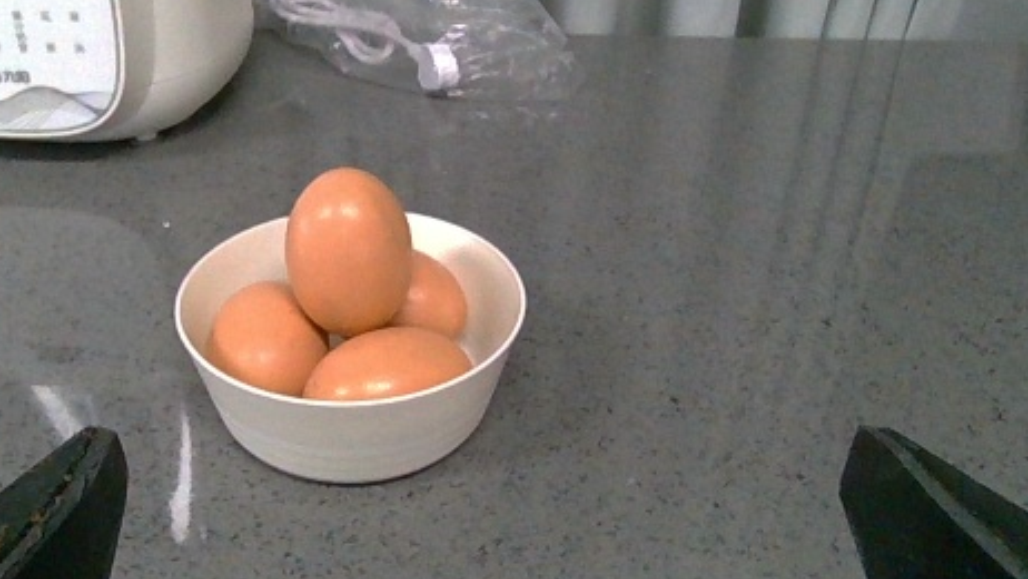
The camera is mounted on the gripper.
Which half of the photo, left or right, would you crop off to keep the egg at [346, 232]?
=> right
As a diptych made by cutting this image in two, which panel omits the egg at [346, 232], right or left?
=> right
